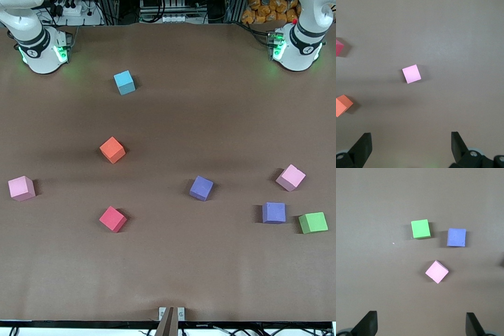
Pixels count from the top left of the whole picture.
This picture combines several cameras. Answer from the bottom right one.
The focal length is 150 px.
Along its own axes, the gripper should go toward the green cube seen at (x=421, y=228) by 2.6 cm to the left and 15.0 cm up.
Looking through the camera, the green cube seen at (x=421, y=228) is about 53.7 cm away.
